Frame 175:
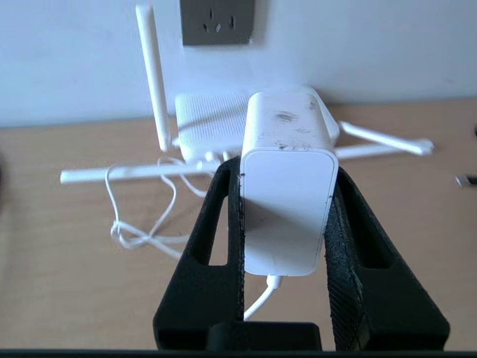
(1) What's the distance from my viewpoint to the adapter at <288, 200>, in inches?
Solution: Close to 3.8 in.
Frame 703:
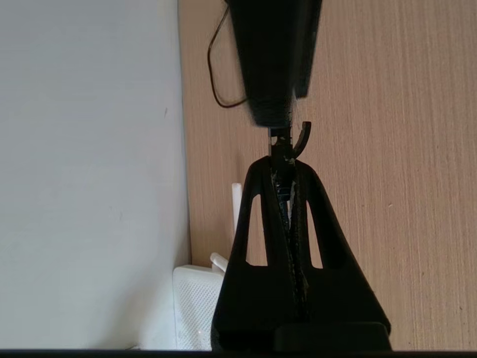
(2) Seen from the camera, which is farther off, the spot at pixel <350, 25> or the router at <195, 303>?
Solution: The router at <195, 303> lies farther out.
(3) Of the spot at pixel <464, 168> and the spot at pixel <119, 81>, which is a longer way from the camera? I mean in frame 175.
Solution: The spot at pixel <119, 81>.
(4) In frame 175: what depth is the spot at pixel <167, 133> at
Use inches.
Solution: About 15.1 in.
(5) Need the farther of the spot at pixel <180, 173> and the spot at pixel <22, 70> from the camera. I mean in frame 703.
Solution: The spot at pixel <180, 173> lies farther out.
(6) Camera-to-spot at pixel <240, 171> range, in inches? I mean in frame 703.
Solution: Maybe 17.8 in.
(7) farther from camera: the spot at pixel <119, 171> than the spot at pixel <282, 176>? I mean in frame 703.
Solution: yes
